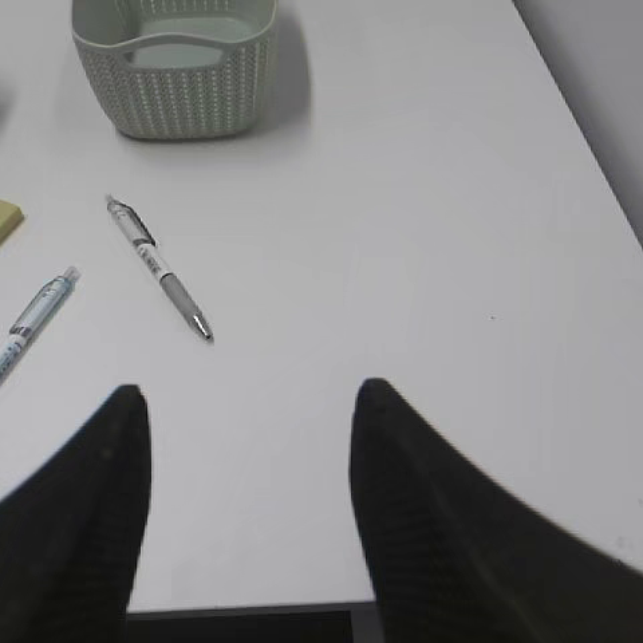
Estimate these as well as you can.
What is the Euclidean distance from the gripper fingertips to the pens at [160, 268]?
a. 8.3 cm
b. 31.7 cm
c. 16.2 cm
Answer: b
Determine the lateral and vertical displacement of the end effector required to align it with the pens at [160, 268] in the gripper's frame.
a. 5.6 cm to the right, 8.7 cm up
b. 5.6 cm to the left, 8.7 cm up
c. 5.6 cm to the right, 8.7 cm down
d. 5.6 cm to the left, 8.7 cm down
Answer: d
